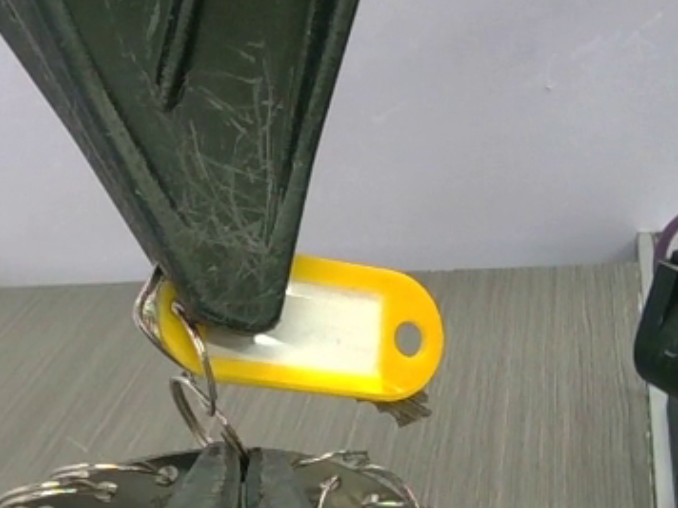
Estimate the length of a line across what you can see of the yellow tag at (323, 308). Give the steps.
Real size ≈ 2.1 cm
Opposite edges: (314, 391), (329, 261)
Size in the image = √((329 − 314)² + (391 − 261)²) = 131 px
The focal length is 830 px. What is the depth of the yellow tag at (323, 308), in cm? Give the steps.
Distance from the camera = focal length × real size ÷ size in the image = 830 × 2.1 ÷ 131 = 13.3 cm
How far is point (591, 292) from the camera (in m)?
0.625
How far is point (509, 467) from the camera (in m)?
0.494
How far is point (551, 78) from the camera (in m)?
0.607
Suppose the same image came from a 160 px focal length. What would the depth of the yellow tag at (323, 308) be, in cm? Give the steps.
Distance from the camera = focal length × real size ÷ size in the image = 160 × 2.1 ÷ 131 = 2.6 cm
